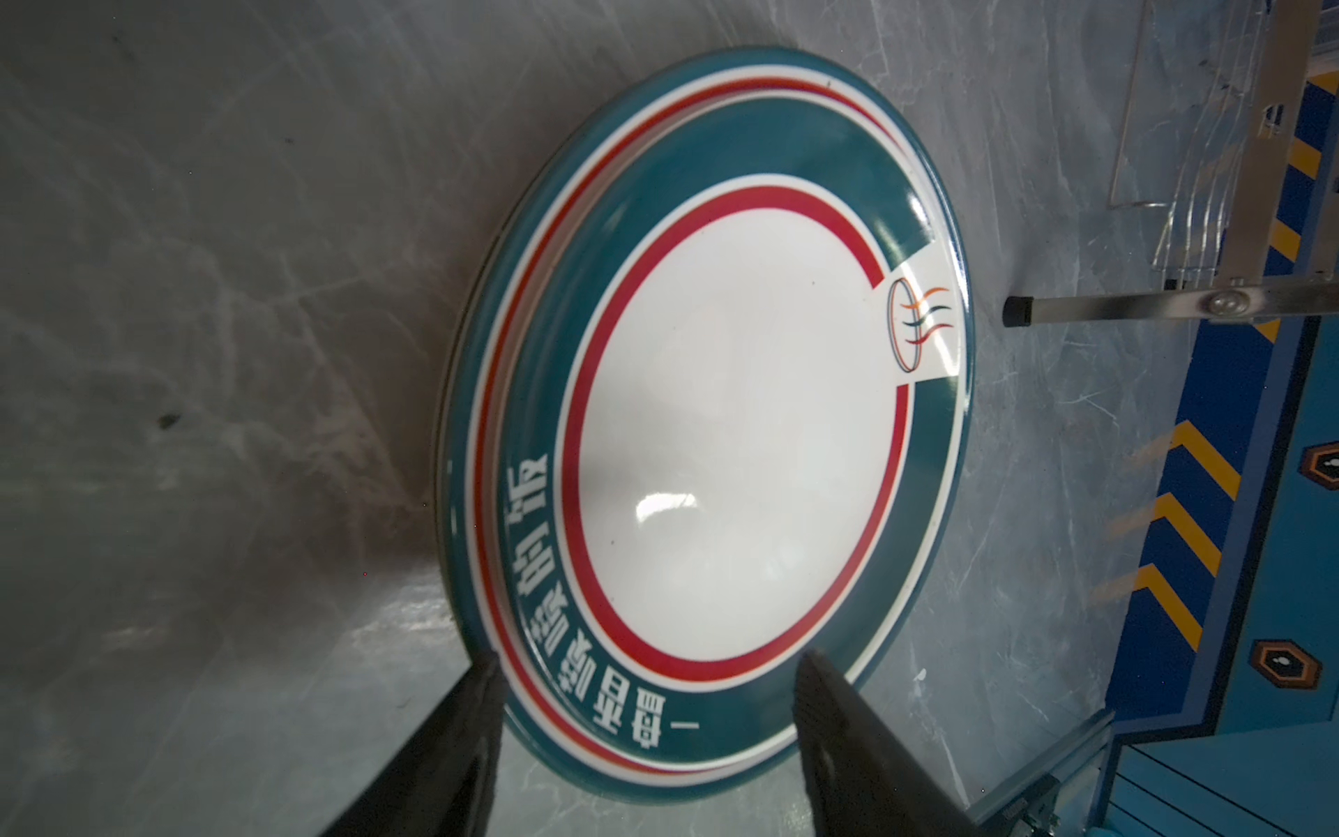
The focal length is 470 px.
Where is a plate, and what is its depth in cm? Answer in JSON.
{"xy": [704, 423], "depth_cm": 13.7}
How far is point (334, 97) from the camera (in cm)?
9.3
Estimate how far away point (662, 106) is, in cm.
9.9
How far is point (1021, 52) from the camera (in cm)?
23.1
